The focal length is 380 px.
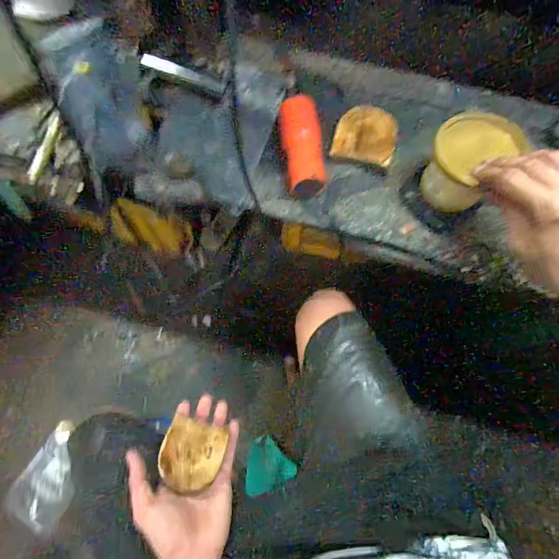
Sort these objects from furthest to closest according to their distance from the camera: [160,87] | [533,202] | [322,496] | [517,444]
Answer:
[160,87] → [322,496] → [517,444] → [533,202]

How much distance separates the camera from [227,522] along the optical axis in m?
0.437

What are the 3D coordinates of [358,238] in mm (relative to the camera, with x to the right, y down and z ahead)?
(94, -49, 454)

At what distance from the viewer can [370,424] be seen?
0.467 metres

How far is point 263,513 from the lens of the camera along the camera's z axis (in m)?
0.442

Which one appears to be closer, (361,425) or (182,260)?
(361,425)

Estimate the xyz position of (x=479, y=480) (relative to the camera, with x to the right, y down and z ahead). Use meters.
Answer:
(0.212, 0.213, 0.404)

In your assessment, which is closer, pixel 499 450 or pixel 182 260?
pixel 499 450

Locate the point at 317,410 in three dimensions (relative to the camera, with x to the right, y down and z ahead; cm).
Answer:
(4.9, 16.8, 48.9)

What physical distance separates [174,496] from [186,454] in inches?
1.80

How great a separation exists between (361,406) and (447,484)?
120 mm

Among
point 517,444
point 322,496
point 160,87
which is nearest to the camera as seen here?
point 517,444

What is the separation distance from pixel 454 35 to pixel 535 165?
272 mm

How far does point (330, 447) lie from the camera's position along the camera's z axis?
1.538 feet

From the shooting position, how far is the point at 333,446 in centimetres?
46.9

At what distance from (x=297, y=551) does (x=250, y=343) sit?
10.08 inches

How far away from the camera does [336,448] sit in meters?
0.467

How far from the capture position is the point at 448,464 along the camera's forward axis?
0.423 m

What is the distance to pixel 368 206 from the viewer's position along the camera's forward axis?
46.4 cm

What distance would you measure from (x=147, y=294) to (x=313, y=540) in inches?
14.44

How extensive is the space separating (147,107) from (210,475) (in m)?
0.474

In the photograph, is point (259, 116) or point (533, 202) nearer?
point (533, 202)

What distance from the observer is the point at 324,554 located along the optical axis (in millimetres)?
413
